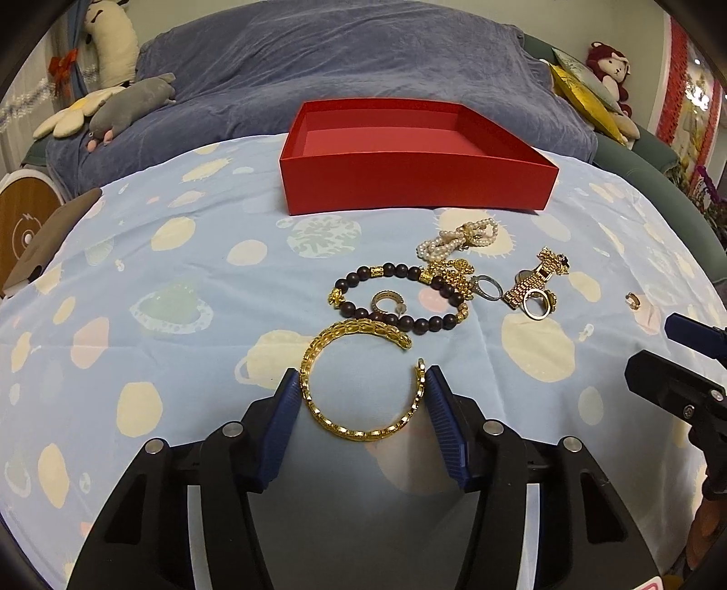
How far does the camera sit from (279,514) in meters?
0.088

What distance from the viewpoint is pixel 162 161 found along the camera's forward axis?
63.3 centimetres

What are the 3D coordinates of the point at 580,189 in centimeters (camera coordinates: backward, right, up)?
(-30.5, 32.5, 17.5)

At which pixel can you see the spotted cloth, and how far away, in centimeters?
(150, 291), 15.9 centimeters

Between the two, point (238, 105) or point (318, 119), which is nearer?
point (318, 119)

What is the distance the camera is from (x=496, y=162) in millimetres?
187

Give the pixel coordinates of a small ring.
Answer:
(388, 302)

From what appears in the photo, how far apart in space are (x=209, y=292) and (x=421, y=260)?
0.139m

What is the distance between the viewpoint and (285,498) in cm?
9.3

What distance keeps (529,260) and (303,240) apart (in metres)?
0.170

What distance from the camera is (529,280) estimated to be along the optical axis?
16.8 cm

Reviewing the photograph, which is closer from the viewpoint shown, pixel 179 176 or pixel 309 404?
pixel 309 404

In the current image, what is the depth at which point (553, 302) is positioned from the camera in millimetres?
155

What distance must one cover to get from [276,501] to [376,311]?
106mm

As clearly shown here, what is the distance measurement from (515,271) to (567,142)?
109.0cm

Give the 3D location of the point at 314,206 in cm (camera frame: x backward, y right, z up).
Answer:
(-20.6, -3.9, 7.7)

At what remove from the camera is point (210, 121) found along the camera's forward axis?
0.612m

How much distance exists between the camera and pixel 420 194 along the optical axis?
20.9 cm
